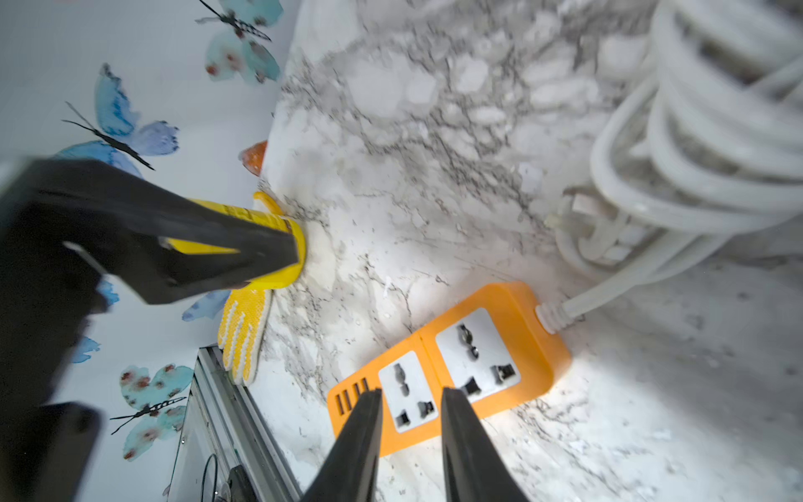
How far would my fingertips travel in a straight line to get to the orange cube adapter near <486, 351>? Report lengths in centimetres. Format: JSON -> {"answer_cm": 5.5}
